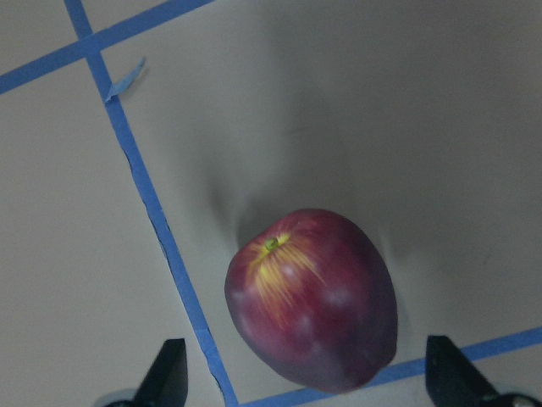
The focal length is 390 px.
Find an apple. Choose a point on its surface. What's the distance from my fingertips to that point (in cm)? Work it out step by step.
Where the fingertips would meet: at (303, 346), depth ≈ 16.0 cm
Apple: at (315, 298), depth ≈ 16.5 cm
Ahead = object depth − fingertip depth = 16.5 − 16.0 = 0.5 cm
Right of the fingertips ≈ 0.5 cm
Down from the fingertips ≈ -1.8 cm
Straight-line distance = √(ahead² + right² + down²) = √(0.5² + 0.5² + (-1.8)²) = 1.9 cm
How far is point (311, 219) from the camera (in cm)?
19.0
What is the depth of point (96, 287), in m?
0.239
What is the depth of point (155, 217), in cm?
22.9
